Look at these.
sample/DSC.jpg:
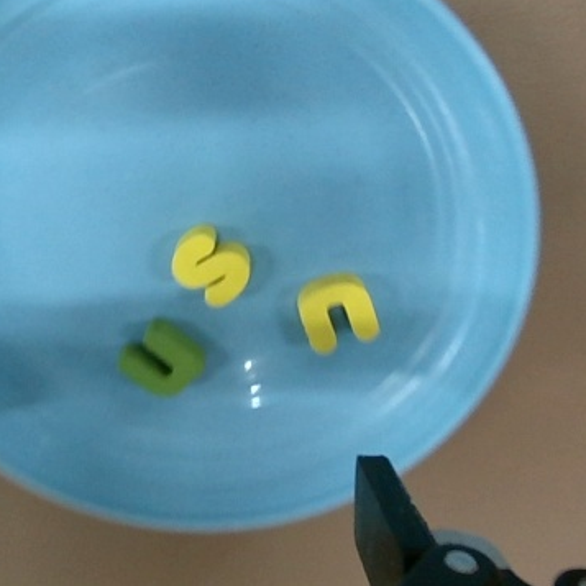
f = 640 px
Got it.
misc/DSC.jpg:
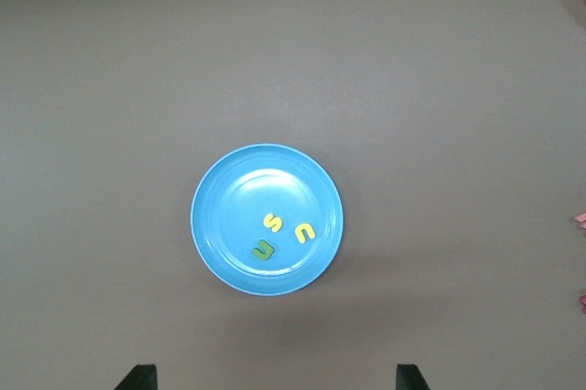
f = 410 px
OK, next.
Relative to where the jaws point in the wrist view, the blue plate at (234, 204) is 1.9 inches up.
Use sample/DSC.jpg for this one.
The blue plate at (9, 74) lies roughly 4.6 inches from the fingertips.
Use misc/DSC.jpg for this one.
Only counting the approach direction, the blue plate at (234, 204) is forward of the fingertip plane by 15.1 inches.
